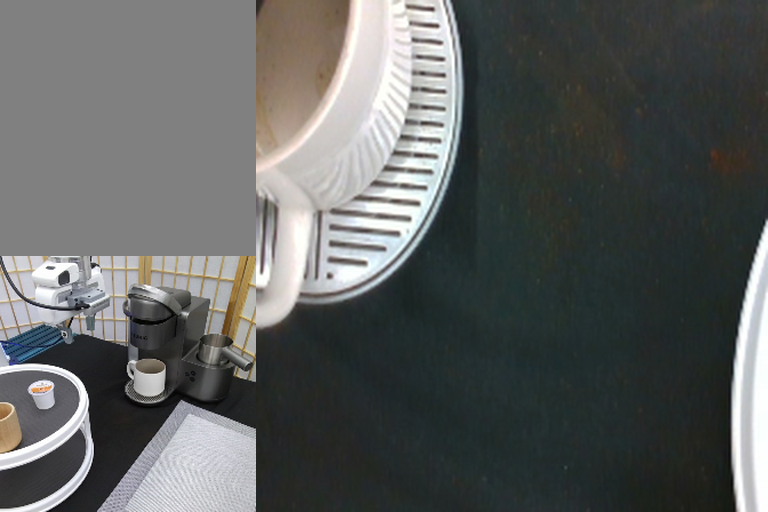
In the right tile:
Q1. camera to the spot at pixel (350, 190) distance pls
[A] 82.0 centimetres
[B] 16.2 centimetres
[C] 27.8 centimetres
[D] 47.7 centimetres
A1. C

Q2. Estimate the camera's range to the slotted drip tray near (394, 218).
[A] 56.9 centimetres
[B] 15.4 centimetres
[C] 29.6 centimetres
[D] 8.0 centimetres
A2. C

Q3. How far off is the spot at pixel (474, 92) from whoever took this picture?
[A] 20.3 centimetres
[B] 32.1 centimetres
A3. B

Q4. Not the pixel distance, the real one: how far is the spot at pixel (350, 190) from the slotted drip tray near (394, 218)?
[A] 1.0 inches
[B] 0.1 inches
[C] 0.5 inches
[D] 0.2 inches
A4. A

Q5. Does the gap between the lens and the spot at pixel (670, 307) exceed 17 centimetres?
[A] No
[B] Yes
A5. B

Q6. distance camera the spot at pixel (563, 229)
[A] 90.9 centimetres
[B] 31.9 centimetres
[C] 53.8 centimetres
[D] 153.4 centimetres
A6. B

